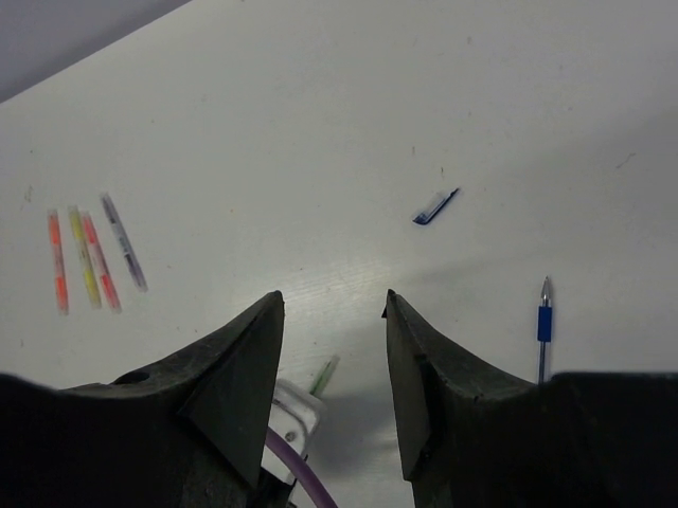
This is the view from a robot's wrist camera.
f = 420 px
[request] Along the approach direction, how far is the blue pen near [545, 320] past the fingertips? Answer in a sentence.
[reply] Moving straight along its axis, the tool tip reaches the level of the blue pen near [545, 320] after 9.8 cm.
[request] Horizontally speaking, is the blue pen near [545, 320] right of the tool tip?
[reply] yes
